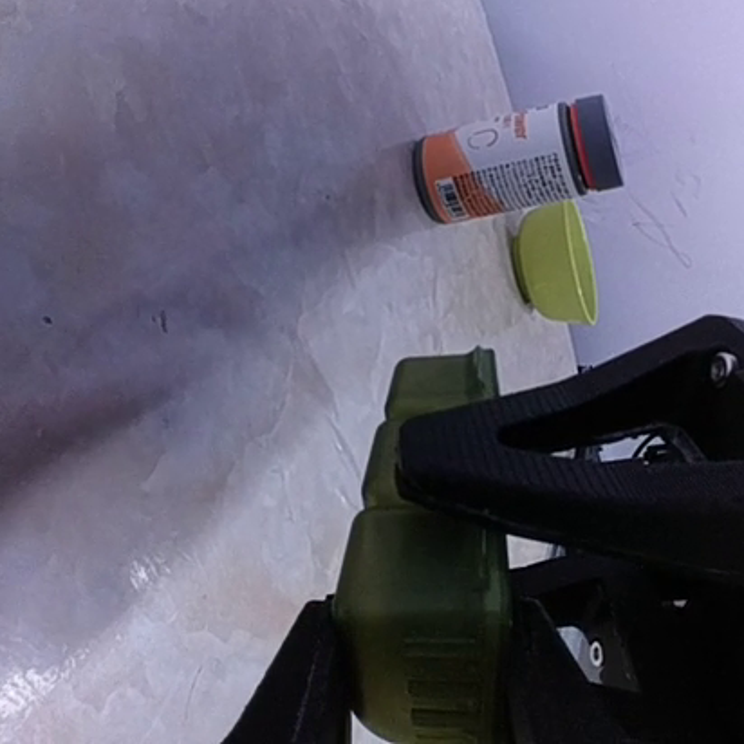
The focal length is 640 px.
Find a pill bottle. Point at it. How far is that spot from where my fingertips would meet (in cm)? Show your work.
Where the fingertips would meet: pixel (421, 627), depth ≈ 9.4 cm
Pill bottle: pixel (530, 158), depth ≈ 31.6 cm
Ahead = object depth − fingertip depth = 31.6 − 9.4 = 22.2 cm
Right of the fingertips ≈ 5.8 cm
Down from the fingertips ≈ -12.9 cm
Total distance = √(ahead² + right² + down²) = √(22.2² + 5.8² + (-12.9)²) = 26.3 cm
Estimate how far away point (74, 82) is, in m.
0.140
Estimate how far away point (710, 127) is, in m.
0.642
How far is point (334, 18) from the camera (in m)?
0.285
